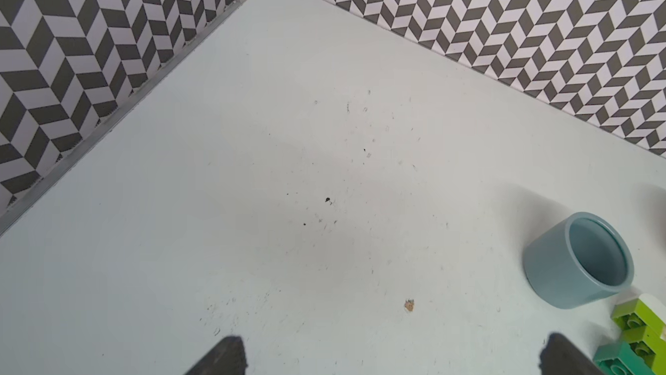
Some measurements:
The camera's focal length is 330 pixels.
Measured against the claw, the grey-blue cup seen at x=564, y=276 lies right.
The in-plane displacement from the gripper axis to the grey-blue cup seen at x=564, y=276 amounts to 7.2 in to the right and 6.2 in down.
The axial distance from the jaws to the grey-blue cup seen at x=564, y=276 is 7.0 in.
